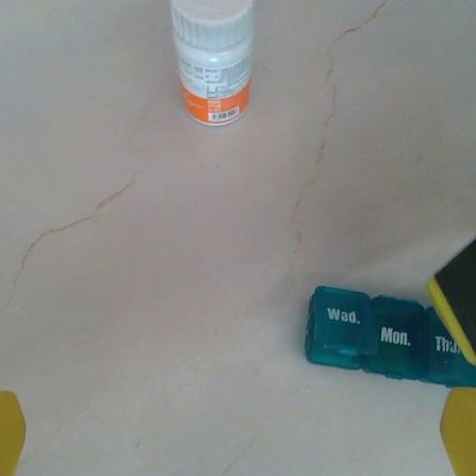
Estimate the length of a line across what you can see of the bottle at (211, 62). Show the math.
Actual size ≈ 4.0 cm
Edges: (178, 62), (251, 62)
Size in pixels = 251 - 178 = 73 px
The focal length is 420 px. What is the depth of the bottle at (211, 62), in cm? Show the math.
Distance = focal length * actual size / size in pixels = 420 * 4.0 / 73 = 23.0 cm
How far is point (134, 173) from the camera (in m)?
0.26
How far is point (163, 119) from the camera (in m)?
0.27
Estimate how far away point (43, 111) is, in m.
0.27
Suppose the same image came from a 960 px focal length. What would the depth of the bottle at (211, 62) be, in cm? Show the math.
Distance = focal length * actual size / size in pixels = 960 * 4.0 / 73 = 52.6 cm
